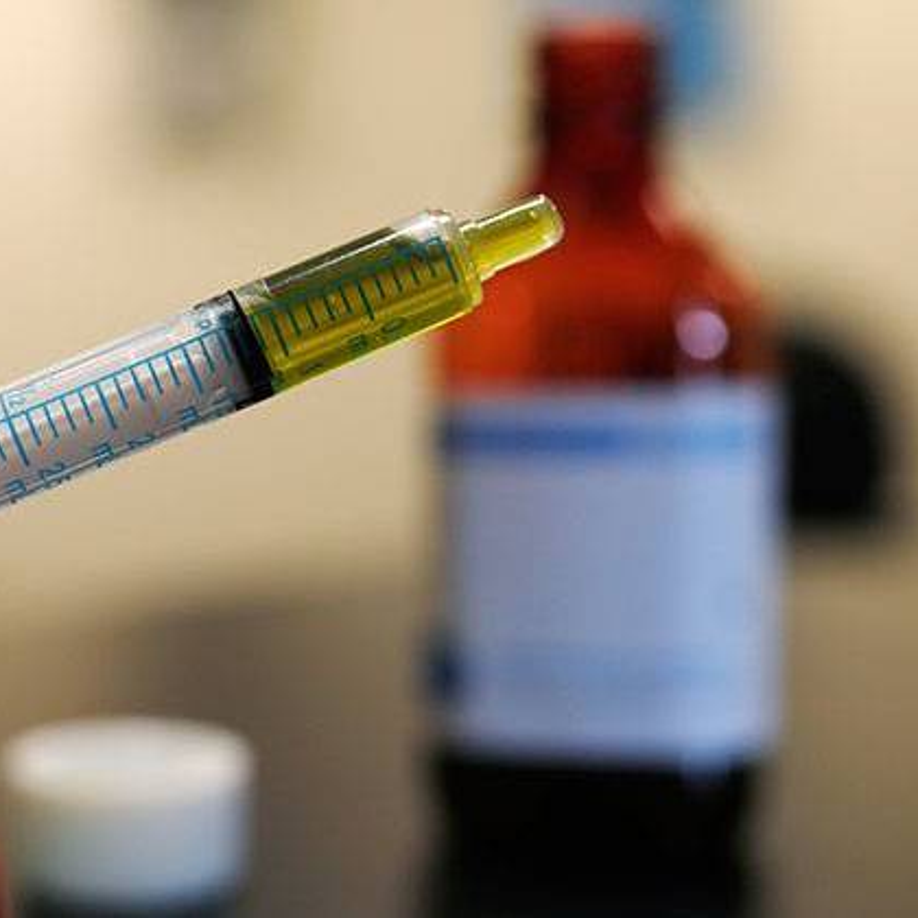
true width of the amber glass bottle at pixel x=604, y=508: 0.054 m
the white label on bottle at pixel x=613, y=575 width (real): 0.060 m
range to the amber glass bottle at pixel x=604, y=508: 0.447 m
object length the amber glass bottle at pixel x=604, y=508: 0.140 m
